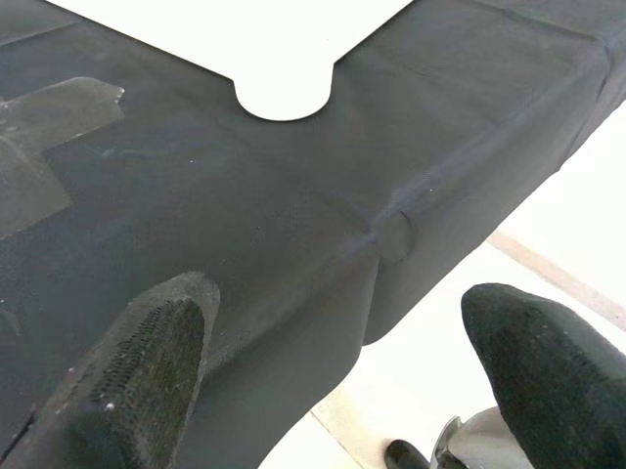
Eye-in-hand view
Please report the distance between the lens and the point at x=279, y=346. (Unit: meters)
0.174
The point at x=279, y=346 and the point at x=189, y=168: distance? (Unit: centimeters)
11.0
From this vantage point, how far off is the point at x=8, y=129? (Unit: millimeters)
234
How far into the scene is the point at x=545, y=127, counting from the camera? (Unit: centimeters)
27.7
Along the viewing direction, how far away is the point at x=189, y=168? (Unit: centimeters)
21.7
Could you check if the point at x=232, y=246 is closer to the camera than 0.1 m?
Nope
